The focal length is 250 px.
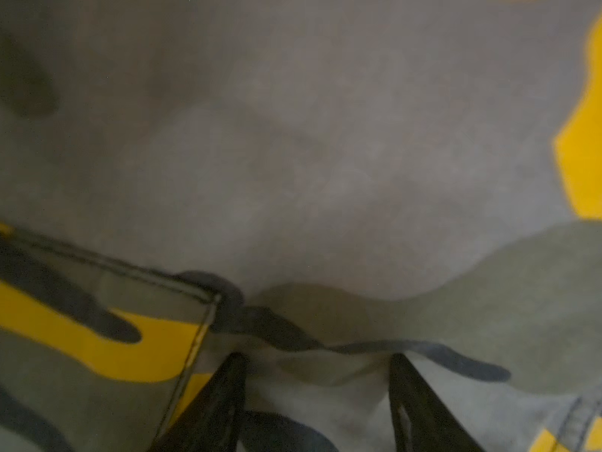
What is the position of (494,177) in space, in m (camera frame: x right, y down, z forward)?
(0.051, -0.012, 0.063)

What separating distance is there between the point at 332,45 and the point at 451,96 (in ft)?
0.100

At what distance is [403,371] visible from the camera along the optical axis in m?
0.079

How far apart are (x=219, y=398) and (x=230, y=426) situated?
1.7cm

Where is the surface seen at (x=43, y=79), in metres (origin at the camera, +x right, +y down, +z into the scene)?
(-0.071, -0.038, 0.075)

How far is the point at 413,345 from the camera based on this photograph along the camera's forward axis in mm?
92

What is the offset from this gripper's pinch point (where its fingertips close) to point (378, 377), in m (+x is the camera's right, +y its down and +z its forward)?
(0.025, 0.004, 0.002)

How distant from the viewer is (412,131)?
0.061 m

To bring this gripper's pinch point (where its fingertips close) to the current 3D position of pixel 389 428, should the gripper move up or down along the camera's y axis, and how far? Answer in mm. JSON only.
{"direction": "down", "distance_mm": 25}

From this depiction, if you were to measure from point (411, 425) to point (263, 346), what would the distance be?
5.3cm

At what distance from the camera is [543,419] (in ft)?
0.325

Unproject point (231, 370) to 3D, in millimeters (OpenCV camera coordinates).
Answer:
(-22, 44, 83)

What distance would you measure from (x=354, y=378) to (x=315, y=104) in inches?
3.61

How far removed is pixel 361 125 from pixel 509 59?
36mm

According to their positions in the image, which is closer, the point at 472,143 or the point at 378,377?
the point at 472,143

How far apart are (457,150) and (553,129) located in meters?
0.024

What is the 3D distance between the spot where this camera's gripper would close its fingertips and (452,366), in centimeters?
5.4

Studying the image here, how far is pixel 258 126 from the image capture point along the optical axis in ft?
0.224

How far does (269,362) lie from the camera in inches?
3.78

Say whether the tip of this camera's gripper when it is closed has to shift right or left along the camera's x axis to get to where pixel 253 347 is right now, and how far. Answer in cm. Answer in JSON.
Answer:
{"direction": "left", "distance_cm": 2.3}

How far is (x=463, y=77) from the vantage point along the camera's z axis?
0.187 feet

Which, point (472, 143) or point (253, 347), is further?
point (253, 347)

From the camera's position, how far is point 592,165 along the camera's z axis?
6.1 centimetres

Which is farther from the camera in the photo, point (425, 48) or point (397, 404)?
point (397, 404)

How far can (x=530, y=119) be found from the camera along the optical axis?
0.058 meters
